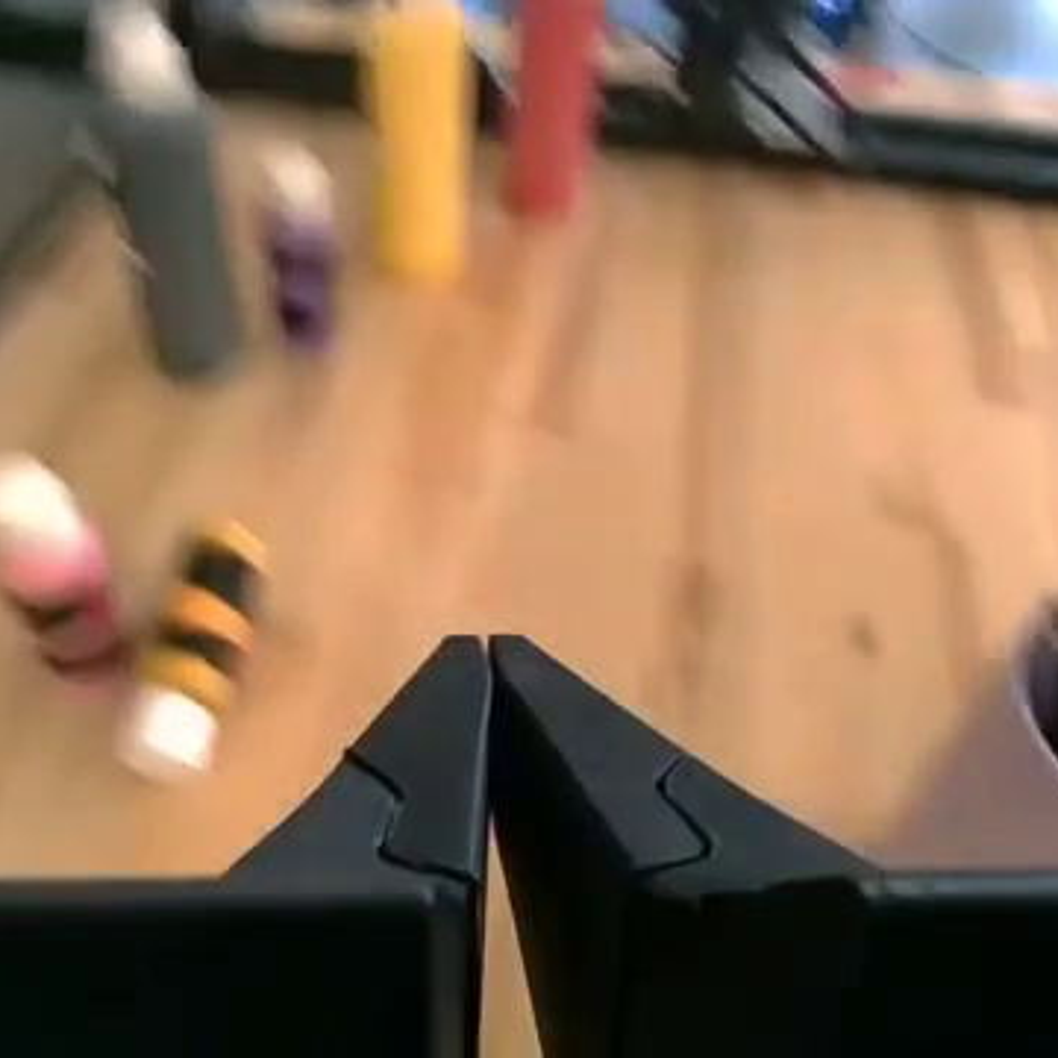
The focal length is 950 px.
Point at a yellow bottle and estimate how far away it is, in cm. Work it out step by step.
Position in the image: (421, 101)
Edges: (378, 146), (469, 138)
Size in the image = √((469 - 378)² + (146 - 138)²) = 91 px
Physical size ≈ 4.8 cm
Depth = focal length · physical size / size in the image = 950 · 4.8 / 91 = 50.1 cm
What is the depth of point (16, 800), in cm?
33.7
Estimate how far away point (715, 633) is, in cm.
38.8
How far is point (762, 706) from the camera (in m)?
0.366
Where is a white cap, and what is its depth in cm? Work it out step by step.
Position in the image: (171, 730)
Edges: (128, 726), (214, 747)
Size in the image = √((214 - 128)² + (747 - 726)²) = 89 px
Physical size ≈ 3.1 cm
Depth = focal length · physical size / size in the image = 950 · 3.1 / 89 = 33.1 cm
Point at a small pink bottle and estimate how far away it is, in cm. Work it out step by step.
Position in the image: (54, 562)
Edges: (2, 581), (101, 543)
Size in the image = √((101 - 2)² + (581 - 543)²) = 106 px
Physical size ≈ 3.6 cm
Depth = focal length · physical size / size in the image = 950 · 3.6 / 106 = 32.3 cm
